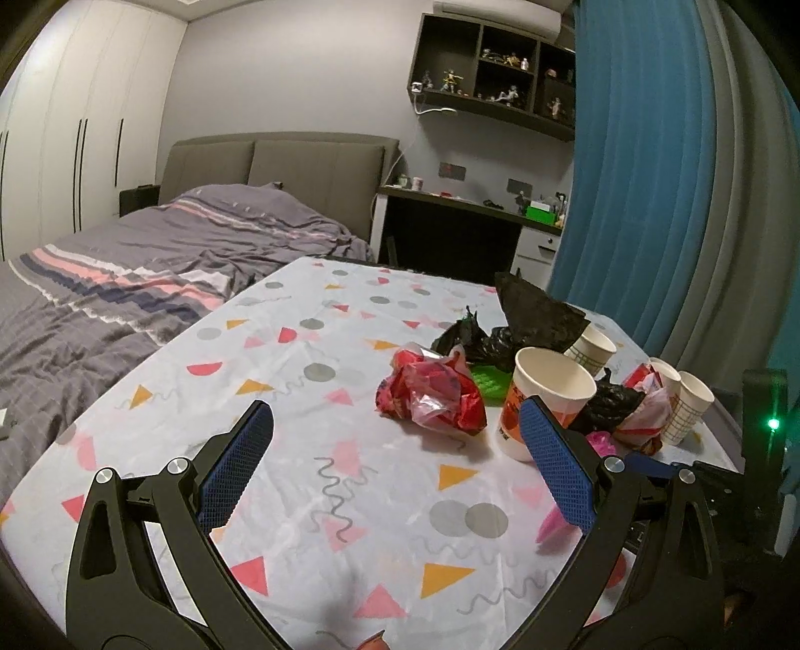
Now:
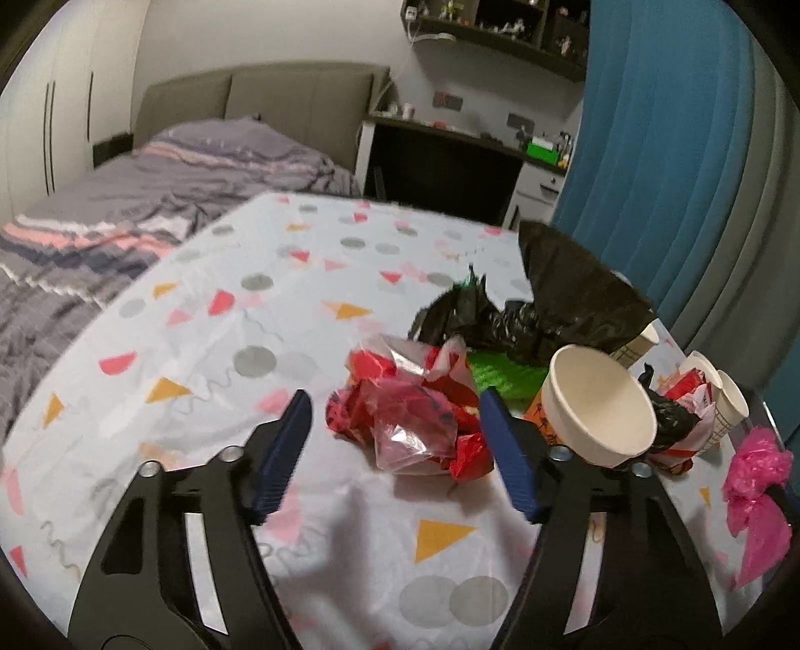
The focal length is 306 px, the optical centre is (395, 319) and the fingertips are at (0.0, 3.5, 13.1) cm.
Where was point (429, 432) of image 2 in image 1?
[444, 399]
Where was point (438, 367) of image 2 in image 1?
[449, 357]
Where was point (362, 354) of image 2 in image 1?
[402, 352]
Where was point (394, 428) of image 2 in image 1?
[422, 397]
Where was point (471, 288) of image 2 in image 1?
[468, 321]
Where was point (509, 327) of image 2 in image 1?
[494, 344]
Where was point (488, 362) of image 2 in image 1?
[482, 371]
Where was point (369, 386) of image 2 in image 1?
[407, 369]
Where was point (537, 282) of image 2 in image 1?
[509, 311]
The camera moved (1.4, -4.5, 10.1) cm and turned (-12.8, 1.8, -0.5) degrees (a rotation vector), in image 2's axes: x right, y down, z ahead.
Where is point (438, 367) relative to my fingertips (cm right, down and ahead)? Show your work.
Same point in image 1: (449, 357)
Lens distortion: small
Corrected for the turn = (449, 357) rotated by (12.8, -1.8, 0.5) degrees = (439, 289)
Disparity in y = 289 - 367 = -78 px
Pixels from centre = 289 - 319 = -30 px
Depth = (focal length * move down - pixels from centre * move ahead) / disparity = (306 * (-4.5) - (-30) * 10.1) / (-78) = (-1377 - (-303)) / (-78) = -1074 / (-78) = 13.8 cm
Right of the camera = (x - centre x) * depth / focal length = (438 - 395) * 13.8 / 306 = 1.9 cm
Down from the camera = (y - centre y) * depth / focal length = (367 - 319) * 13.8 / 306 = 2.2 cm
Offset = (right, down, depth) - fingertips = (1.9, 2.2, 13.8) - (0.0, 3.5, 13.1) = (1.9, -1.3, 0.7) cm
Would the fingertips close on that exact spot? maybe
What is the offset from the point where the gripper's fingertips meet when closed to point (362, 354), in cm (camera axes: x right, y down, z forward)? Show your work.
Same point in image 1: (402, 352)
Lens distortion: small
Corrected for the turn = (402, 352) rotated by (12.8, -1.8, 0.5) degrees = (392, 283)
Disparity in y = 283 - 354 = -71 px
Pixels from centre = 283 - 319 = -36 px
Depth = (focal length * move down - pixels from centre * move ahead) / disparity = (306 * (-4.5) - (-36) * 10.1) / (-71) = (-1377 - (-363.6)) / (-71) = -1013.4 / (-71) = 14.3 cm
Right of the camera = (x - centre x) * depth / focal length = (362 - 395) * 14.3 / 306 = -1.5 cm
Down from the camera = (y - centre y) * depth / focal length = (354 - 319) * 14.3 / 306 = 1.6 cm
Offset = (right, down, depth) - fingertips = (-1.5, 1.6, 14.3) - (0.0, 3.5, 13.1) = (-1.5, -1.9, 1.2) cm
Would the fingertips close on that exact spot? no
